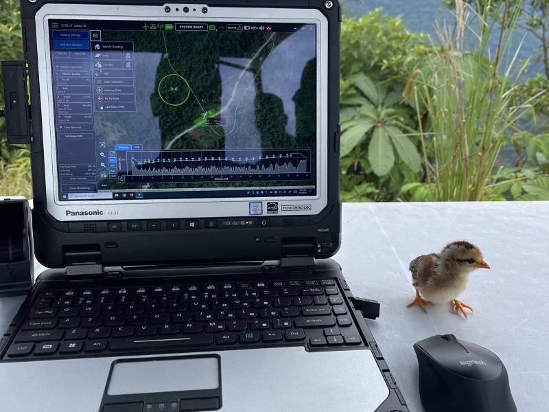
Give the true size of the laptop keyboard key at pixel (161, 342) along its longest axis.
About 0.085 m
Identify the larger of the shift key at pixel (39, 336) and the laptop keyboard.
The laptop keyboard
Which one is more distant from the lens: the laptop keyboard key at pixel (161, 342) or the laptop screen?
The laptop screen
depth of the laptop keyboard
About 0.662 m
